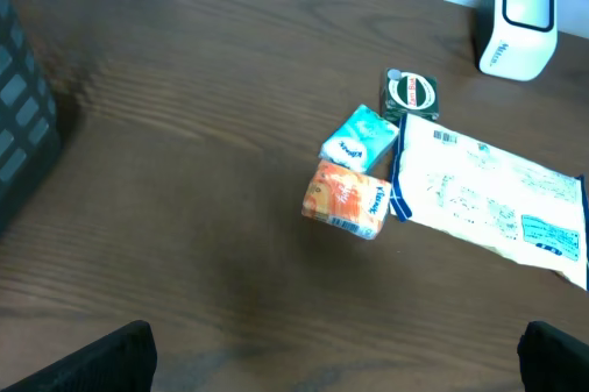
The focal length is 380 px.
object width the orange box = 74 millimeters
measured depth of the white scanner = 465 millimeters
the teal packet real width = 49 millimeters
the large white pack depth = 361 millimeters
